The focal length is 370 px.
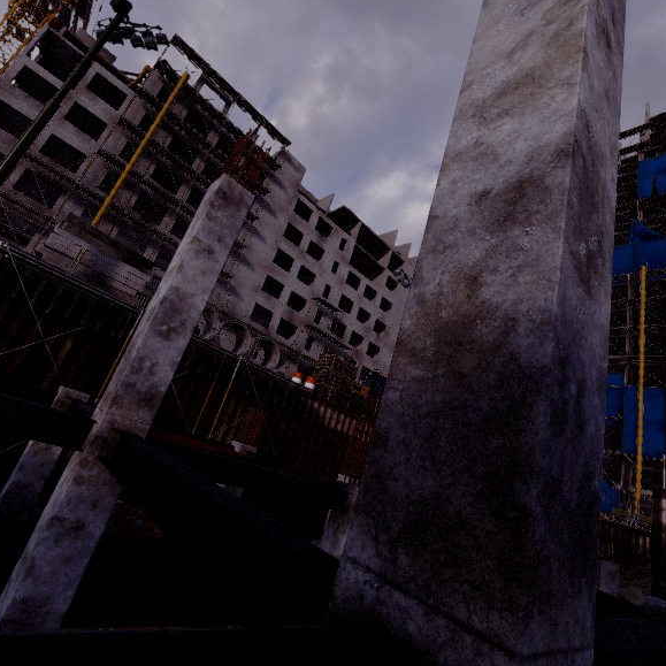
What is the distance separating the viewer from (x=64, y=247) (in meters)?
14.7

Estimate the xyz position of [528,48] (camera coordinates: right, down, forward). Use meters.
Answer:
(0.97, -1.42, 1.85)

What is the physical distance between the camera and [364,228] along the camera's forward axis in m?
58.6

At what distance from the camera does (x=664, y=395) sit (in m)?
43.1

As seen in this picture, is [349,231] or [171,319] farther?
[349,231]

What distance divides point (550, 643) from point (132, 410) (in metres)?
5.00

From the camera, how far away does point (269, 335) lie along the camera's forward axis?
45.0m

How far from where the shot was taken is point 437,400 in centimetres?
135

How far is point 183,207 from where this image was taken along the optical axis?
37522mm

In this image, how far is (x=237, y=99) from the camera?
42.6m

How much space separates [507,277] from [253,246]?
45128mm

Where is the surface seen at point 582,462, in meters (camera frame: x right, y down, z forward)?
(0.84, 0.44, 1.29)

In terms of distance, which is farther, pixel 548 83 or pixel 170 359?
pixel 170 359

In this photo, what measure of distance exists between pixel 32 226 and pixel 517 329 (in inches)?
1555

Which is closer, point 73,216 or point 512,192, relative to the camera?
point 512,192

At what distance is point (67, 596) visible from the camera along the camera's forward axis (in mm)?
4274

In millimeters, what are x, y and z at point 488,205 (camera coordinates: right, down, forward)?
(660, -546, 1587)

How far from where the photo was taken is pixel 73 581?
4316mm

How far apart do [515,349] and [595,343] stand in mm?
481

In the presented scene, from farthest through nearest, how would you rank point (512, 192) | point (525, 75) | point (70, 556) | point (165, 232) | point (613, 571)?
point (165, 232) → point (613, 571) → point (70, 556) → point (525, 75) → point (512, 192)

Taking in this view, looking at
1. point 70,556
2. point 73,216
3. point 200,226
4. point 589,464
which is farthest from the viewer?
point 73,216

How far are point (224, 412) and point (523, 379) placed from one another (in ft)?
51.9

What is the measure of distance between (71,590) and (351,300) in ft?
170
